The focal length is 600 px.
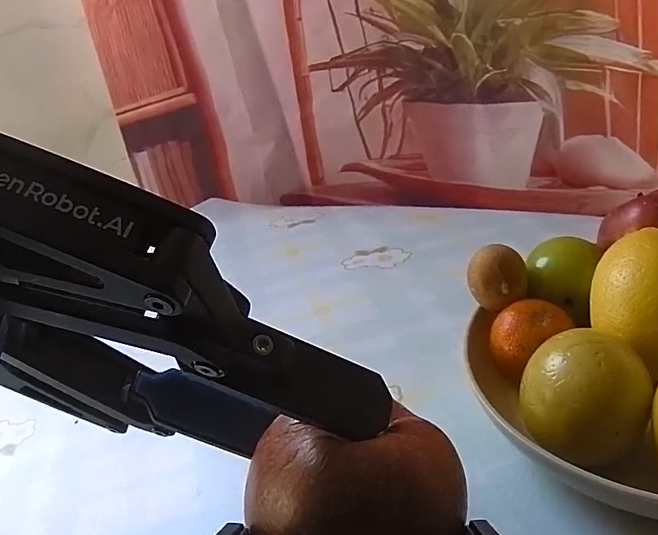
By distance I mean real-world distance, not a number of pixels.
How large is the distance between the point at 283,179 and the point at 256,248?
256mm

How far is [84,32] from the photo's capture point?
923 mm

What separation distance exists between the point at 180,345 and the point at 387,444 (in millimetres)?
48

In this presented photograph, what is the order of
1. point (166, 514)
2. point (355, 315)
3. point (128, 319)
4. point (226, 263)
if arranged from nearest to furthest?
point (128, 319) < point (166, 514) < point (355, 315) < point (226, 263)

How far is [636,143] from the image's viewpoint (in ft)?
1.542

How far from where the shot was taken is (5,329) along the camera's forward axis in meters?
0.153

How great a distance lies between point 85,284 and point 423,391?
0.180 meters

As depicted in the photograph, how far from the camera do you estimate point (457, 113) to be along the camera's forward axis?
0.555 meters

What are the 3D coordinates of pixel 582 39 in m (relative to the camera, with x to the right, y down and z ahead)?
(0.207, -0.202, 0.457)

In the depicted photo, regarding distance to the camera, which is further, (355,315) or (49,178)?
(355,315)

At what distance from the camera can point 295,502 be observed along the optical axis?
0.372ft

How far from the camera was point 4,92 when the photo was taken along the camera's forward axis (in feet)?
2.960

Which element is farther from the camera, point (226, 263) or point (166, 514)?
point (226, 263)

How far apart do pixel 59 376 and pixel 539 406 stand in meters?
0.153

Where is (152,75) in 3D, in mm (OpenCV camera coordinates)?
(-226, -256, 739)

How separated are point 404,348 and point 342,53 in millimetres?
398

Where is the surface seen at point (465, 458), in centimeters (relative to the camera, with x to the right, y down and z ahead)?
(5.1, 7.0, 21.3)

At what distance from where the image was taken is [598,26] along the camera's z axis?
445 millimetres

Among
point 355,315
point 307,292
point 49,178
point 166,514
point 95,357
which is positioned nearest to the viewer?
point 49,178

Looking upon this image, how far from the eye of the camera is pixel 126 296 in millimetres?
111

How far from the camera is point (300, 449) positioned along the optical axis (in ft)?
0.394

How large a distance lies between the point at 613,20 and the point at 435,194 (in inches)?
9.97

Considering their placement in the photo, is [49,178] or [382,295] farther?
[382,295]
